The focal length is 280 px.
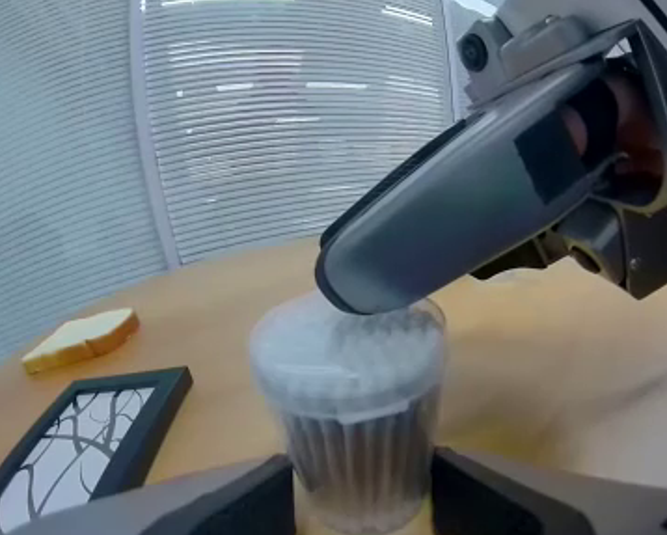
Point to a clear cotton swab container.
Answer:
(360, 463)

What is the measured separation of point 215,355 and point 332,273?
0.195m

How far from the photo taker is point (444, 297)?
0.907 feet

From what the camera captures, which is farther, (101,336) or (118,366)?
(101,336)

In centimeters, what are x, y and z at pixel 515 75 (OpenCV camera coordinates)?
(6.8, -7.8, 8.8)

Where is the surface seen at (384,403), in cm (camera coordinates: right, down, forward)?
(1.3, 3.5, 6.6)

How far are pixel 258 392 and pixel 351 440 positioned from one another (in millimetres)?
120

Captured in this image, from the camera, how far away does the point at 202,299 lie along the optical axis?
15.28 inches

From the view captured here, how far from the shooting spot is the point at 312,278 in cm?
40.6

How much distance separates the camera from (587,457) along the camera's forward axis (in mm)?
77

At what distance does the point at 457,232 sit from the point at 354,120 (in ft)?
3.179

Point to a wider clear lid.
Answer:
[343, 355]

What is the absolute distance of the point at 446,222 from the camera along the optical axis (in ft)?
0.216

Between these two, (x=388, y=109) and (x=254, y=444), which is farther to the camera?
(x=388, y=109)

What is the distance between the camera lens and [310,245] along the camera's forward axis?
26.93 inches

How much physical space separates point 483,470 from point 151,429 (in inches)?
6.53

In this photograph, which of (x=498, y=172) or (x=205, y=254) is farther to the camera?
(x=205, y=254)

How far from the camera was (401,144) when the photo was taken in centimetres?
98.6

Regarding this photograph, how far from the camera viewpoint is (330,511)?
0.076m
